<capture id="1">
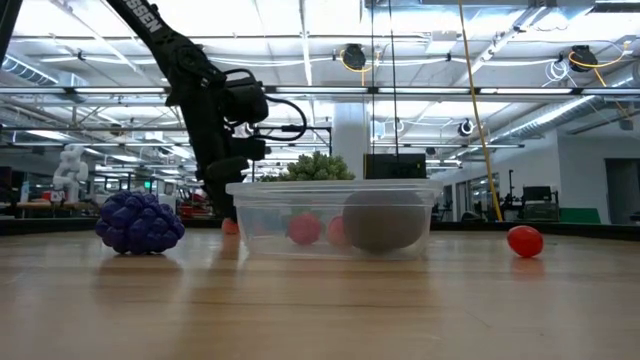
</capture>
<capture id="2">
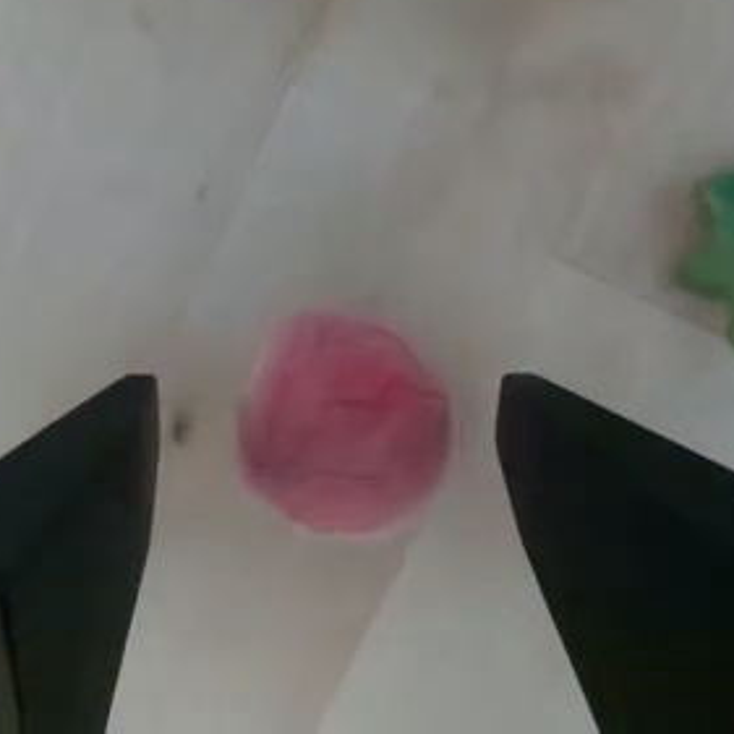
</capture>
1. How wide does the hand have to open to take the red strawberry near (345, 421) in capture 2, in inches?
1.2 inches.
